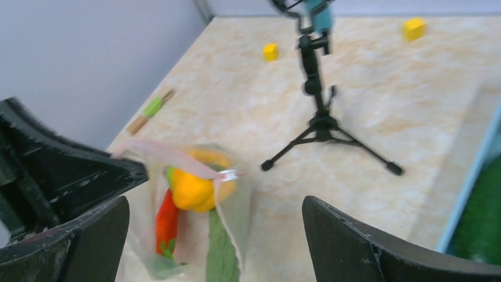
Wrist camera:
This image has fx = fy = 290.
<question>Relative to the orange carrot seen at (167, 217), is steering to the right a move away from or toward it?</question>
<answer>Away from</answer>
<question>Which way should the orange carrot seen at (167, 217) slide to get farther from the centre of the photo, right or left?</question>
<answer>Left</answer>
